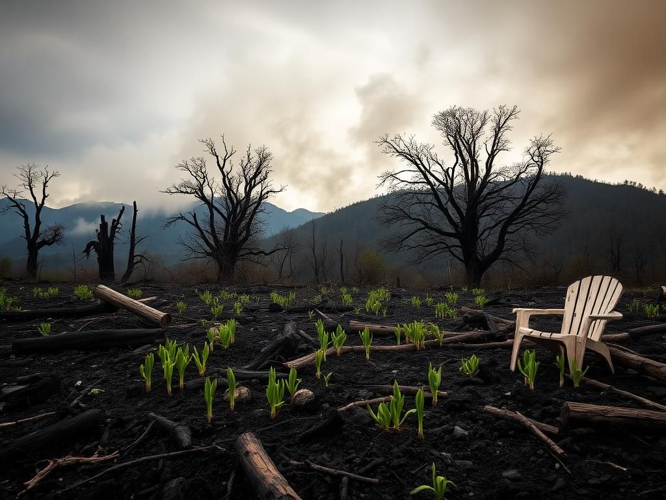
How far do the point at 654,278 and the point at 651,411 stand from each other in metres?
32.0

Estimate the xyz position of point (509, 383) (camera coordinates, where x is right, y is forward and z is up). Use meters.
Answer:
(1.76, 3.17, -1.32)

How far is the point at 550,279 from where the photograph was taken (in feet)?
57.8

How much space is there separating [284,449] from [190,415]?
98cm

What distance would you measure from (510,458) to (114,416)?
2976mm

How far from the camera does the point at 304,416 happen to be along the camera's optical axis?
8.48ft

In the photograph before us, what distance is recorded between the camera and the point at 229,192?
23.0 metres

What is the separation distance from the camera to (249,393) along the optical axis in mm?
2865

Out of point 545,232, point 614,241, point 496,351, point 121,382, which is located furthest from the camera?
point 614,241

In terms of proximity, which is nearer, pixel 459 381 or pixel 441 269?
pixel 459 381

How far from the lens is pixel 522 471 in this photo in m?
1.90

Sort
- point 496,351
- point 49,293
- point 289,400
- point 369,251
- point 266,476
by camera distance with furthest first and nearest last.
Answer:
point 369,251
point 49,293
point 496,351
point 289,400
point 266,476

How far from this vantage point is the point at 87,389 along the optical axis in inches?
124

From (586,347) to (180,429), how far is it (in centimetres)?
391

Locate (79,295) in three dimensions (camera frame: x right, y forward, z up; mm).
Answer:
(-6978, 8758, -1242)

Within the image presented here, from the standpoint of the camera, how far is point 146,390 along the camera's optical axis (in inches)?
122

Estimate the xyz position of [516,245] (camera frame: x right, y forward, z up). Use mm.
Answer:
(12116, 21094, 280)

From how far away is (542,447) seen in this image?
2.10m

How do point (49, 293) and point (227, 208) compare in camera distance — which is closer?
point (49, 293)

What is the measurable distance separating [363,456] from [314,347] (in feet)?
7.74

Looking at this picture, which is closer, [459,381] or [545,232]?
[459,381]

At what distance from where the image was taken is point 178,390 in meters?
3.12

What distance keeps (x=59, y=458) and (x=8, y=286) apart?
16176 millimetres
